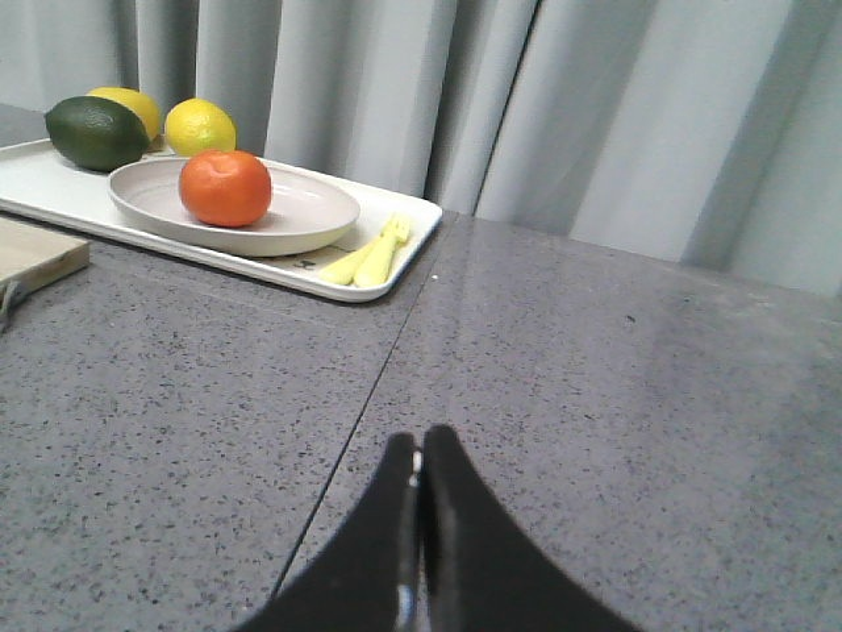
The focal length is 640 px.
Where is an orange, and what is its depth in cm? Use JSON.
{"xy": [224, 184], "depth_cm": 48.6}
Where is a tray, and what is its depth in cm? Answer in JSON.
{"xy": [42, 187], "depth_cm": 54.2}
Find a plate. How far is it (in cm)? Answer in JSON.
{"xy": [311, 213], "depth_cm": 59.1}
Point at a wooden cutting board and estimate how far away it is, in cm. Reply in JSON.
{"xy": [36, 256], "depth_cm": 39.1}
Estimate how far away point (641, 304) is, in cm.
54.8
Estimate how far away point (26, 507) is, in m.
0.239
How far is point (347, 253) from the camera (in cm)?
52.6
